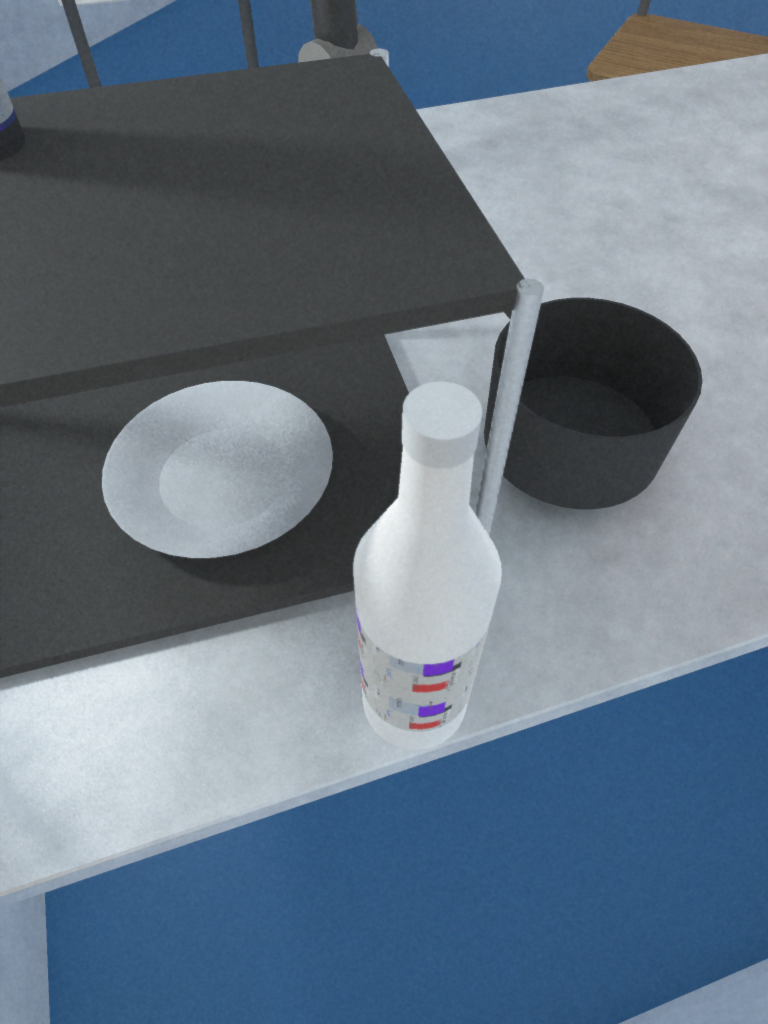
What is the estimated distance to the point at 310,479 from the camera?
588 millimetres

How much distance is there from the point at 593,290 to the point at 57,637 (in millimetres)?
647

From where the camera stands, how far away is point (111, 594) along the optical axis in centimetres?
54.2

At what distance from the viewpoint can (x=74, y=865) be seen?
0.443 metres

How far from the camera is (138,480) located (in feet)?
1.948

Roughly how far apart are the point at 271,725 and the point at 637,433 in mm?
421

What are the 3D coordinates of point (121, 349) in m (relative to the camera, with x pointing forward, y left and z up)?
(0.328, 0.124, 0.077)

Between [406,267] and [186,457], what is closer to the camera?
[406,267]

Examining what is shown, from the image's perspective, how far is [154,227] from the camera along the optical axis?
386 mm

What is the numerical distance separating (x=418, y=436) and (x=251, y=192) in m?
0.237

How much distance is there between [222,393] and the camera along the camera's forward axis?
0.642m

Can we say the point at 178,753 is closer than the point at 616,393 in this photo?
Yes

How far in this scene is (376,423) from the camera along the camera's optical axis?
64.6cm

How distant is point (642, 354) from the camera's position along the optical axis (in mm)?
637

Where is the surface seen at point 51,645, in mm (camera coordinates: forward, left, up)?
(517, 248, -100)

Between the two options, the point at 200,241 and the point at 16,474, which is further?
the point at 16,474

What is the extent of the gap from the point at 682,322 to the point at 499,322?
19.8 cm
